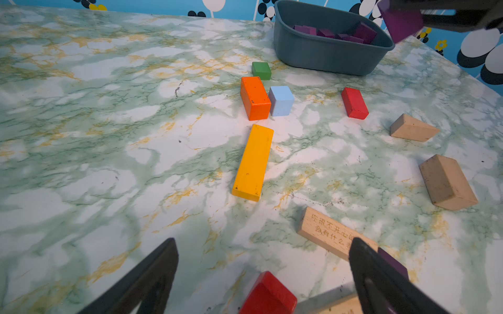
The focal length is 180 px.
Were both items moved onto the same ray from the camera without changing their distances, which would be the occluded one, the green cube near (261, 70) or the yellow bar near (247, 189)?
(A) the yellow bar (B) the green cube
B
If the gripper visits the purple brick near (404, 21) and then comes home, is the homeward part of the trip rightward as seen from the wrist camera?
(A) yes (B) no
B
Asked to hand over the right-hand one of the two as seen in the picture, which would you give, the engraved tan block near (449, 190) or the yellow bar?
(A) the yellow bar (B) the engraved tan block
B
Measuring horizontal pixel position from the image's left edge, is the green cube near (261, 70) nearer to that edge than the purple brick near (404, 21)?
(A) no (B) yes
B
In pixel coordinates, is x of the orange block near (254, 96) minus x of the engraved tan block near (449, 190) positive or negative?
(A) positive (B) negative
B
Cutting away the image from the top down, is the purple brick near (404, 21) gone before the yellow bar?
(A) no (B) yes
B
